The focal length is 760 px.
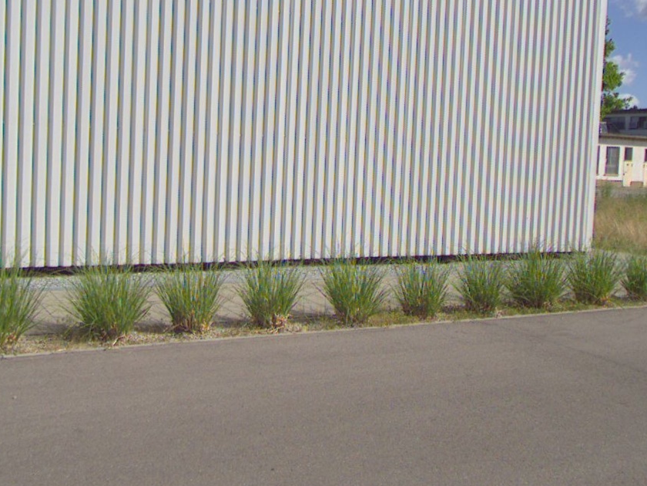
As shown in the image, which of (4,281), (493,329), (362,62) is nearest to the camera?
(4,281)

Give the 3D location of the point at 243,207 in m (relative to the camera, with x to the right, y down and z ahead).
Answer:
(-0.95, -0.39, 8.81)

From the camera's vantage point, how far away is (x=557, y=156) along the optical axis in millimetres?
11716

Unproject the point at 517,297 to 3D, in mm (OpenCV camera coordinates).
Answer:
(1945, 520, 8135)

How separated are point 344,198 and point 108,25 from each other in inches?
142

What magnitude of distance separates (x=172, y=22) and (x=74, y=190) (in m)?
2.06

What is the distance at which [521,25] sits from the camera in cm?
1104

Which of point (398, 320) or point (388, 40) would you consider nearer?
point (398, 320)

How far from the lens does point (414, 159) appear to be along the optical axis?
10.2 metres

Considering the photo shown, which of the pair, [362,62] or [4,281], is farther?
[362,62]

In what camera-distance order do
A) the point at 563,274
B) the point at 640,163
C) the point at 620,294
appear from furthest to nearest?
the point at 640,163 → the point at 620,294 → the point at 563,274

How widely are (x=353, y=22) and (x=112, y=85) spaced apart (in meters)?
3.26

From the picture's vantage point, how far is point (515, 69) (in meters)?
11.0

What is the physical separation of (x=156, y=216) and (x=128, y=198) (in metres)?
0.38

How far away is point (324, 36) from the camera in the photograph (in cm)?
920

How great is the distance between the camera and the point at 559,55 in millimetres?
11481

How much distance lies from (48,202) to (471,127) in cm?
592

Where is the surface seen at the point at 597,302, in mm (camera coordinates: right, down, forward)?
(2794, 571, 8366)

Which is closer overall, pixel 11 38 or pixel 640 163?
pixel 11 38

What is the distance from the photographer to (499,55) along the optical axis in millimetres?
10846

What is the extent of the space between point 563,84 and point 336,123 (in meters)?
4.08

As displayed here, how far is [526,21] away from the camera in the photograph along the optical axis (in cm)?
1109

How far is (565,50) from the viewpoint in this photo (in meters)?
11.6
